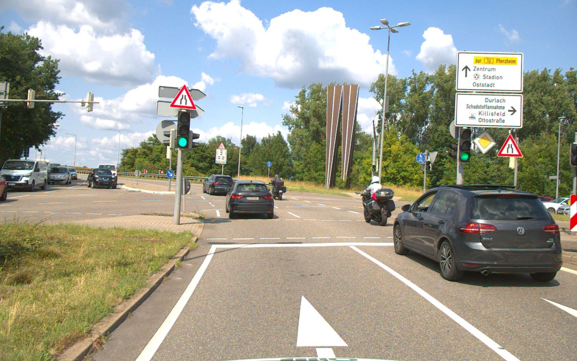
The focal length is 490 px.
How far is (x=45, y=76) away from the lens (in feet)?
153

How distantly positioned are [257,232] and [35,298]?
8.94 metres

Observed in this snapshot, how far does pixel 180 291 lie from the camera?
22.6 feet

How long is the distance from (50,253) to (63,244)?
51.2 inches

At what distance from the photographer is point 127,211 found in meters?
19.4

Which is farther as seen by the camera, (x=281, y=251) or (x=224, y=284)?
(x=281, y=251)

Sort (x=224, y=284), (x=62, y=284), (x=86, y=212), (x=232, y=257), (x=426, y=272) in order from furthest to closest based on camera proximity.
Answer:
(x=86, y=212) → (x=232, y=257) → (x=426, y=272) → (x=224, y=284) → (x=62, y=284)

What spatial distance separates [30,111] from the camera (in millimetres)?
38133

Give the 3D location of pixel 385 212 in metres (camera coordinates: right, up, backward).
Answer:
(3.15, -1.15, -16.65)

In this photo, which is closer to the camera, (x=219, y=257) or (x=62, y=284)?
(x=62, y=284)

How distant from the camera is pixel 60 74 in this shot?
48.2 meters

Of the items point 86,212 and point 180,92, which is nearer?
point 180,92

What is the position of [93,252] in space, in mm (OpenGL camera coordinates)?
(-3510, -1256, -8524)

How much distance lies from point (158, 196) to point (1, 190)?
10346mm

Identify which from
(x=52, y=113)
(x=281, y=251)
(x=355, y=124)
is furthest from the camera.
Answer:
(x=355, y=124)

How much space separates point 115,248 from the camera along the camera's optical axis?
30.2 feet

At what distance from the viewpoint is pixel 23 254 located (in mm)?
7480

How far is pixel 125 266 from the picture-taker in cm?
770

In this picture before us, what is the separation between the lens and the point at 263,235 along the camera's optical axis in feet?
43.9

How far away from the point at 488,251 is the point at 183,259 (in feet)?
17.7

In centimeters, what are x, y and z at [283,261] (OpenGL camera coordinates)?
(-18, -153, -931)

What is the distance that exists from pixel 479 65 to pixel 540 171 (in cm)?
6747

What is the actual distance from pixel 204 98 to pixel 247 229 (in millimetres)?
4246
